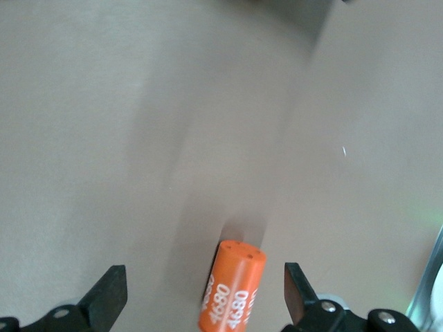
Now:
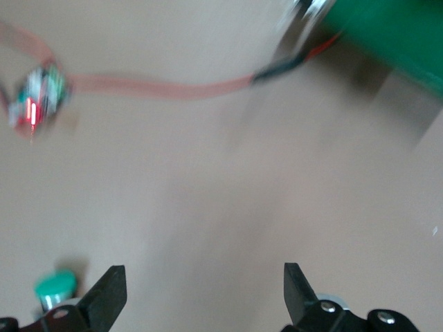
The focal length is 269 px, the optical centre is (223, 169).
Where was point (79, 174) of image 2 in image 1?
out of view
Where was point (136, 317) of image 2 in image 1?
out of view
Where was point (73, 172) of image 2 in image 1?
out of view
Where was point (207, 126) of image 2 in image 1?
[45, 48]
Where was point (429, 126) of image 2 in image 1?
[318, 35]
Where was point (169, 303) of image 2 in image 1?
hidden
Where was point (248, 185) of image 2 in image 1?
[125, 126]
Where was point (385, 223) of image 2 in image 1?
[297, 149]
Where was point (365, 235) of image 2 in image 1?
[278, 167]
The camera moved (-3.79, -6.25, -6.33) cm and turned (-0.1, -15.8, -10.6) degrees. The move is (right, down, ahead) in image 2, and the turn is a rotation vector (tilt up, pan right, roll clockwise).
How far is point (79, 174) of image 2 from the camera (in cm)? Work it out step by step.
In image 1: out of view, so can't triangulate
Depth by eye ~ 29.2 cm
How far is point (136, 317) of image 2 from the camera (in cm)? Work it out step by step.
In image 1: out of view, so can't triangulate
Depth by eye ~ 32.2 cm
